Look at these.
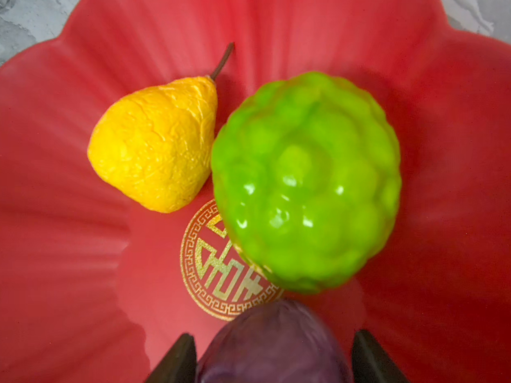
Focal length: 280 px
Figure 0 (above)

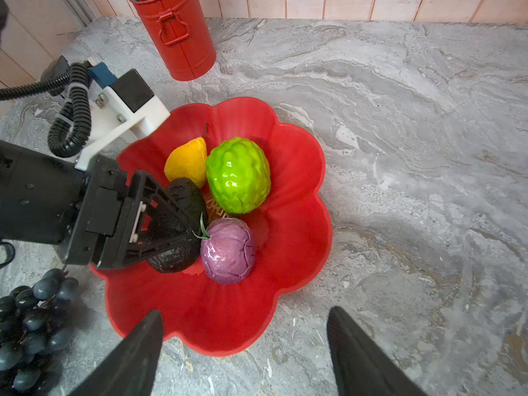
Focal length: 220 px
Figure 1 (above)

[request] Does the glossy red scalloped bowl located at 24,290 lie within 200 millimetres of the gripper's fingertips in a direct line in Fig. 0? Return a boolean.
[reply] true
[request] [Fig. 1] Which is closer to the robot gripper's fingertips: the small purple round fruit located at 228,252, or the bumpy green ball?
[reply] small purple round fruit
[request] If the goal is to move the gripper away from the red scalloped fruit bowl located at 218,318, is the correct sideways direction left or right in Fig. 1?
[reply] right
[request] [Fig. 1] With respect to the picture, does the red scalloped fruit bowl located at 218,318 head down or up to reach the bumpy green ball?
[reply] up
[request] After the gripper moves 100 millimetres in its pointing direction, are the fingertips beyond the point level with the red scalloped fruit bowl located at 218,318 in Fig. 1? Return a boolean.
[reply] true
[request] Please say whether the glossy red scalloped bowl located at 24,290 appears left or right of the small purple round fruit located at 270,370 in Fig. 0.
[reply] left
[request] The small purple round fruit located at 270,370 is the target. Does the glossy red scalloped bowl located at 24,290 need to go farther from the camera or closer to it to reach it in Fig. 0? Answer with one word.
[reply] closer
